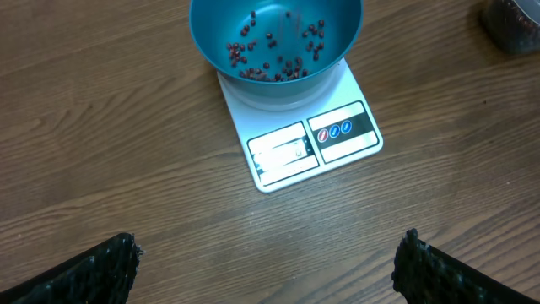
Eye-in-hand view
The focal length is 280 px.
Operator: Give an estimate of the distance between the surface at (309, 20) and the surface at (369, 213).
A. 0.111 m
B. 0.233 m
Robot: B.
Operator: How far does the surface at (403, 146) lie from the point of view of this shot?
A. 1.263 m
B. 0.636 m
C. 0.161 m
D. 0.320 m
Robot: D.
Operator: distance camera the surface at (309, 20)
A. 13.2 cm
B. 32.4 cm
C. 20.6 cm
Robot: B.
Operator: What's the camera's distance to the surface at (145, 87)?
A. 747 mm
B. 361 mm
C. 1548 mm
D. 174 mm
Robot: B.
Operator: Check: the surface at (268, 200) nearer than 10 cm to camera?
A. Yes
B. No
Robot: B.
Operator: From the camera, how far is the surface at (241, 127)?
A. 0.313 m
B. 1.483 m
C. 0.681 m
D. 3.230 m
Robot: A.
